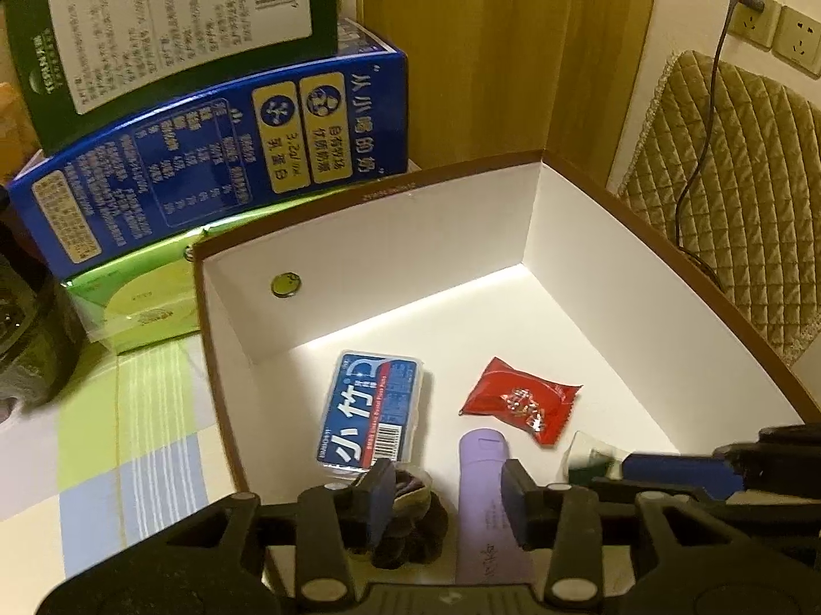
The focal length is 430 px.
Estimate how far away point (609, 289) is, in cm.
28.1
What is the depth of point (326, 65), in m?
0.196
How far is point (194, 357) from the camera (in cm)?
30.2
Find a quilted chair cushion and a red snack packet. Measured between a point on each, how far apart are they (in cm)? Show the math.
Quilted chair cushion: pixel (790, 213), depth ≈ 42.1 cm
Red snack packet: pixel (520, 399), depth ≈ 26.2 cm
Offset in the image plane ≈ 48.4 cm
Depth offset = 42.1 − 26.2 = 15.9 cm
Straight-line distance = √(offset in the image plane² + depth offset²) = √(48.4² + 15.9²) = 50.9 cm
